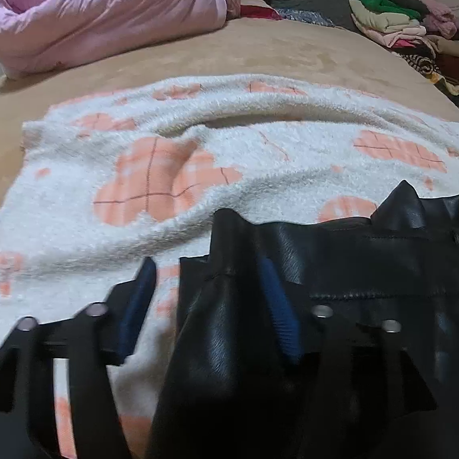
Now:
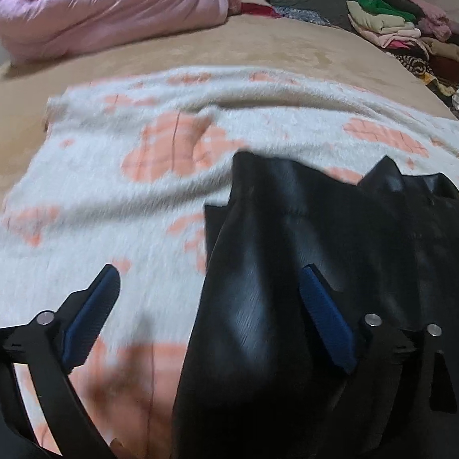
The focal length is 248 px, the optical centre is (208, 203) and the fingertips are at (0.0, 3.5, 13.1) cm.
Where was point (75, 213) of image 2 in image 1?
[39, 264]
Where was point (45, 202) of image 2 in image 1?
[13, 247]
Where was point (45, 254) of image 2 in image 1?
[14, 305]
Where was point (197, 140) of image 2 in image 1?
[178, 170]
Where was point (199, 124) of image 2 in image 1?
[180, 151]
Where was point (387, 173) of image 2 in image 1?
[405, 203]
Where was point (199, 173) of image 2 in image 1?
[177, 215]
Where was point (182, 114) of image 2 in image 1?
[161, 138]
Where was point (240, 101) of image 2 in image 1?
[233, 117]
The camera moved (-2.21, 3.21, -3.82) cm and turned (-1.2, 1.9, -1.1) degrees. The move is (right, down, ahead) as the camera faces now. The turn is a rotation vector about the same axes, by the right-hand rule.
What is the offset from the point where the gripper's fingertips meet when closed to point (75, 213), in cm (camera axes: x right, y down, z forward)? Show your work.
Same point in image 1: (39, 264)
Lens distortion: too large to triangulate
Depth ≈ 19.5 cm
Right of the camera ≈ -11.7 cm
Down from the camera ≈ 0.9 cm
From the fingertips = (right, down, depth) − fingertips = (-11.7, 0.9, 19.5) − (0.0, 3.5, 13.1) = (-11.7, -2.6, 6.4) cm
If I closed now, would that point be between the fingertips? no
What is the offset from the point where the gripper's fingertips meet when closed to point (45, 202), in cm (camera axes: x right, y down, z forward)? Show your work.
Same point in image 1: (13, 247)
Lens distortion: too large to triangulate
Depth ≈ 19.6 cm
Right of the camera ≈ -15.3 cm
Down from the camera ≈ -0.1 cm
From the fingertips = (right, down, depth) − fingertips = (-15.3, -0.1, 19.6) − (0.0, 3.5, 13.1) = (-15.3, -3.6, 6.5) cm
If I closed now, would that point be between the fingertips? no
